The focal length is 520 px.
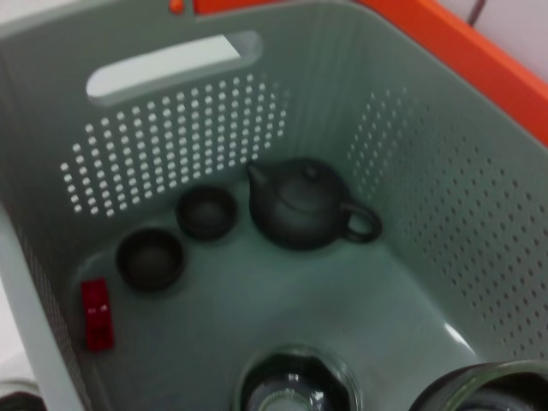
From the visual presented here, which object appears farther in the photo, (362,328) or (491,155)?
(362,328)

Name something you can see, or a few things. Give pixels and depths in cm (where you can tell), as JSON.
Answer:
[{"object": "red block", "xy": [96, 312], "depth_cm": 35.3}, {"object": "glass cup", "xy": [291, 390]}, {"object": "dark teapot", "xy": [300, 205], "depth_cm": 38.5}]

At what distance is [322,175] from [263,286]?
9.6 cm

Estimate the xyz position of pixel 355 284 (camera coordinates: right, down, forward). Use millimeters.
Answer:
(59, 59, 400)

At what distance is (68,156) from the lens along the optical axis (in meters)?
0.312

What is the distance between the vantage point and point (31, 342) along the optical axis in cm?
19.4

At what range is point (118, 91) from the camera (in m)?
0.315

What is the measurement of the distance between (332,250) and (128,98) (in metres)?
0.196

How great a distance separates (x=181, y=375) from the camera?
343mm

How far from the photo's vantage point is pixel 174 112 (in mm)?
340

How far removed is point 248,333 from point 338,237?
0.348 feet

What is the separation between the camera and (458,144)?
1.062 ft

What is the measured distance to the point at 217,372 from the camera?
0.347 meters

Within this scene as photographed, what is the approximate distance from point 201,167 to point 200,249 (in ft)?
0.208

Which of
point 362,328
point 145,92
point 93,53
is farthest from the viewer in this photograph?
point 362,328

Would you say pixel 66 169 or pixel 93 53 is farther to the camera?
pixel 66 169

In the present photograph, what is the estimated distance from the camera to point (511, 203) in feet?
1.009

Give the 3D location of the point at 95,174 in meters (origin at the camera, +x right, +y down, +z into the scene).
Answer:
(-0.118, -0.022, 0.336)
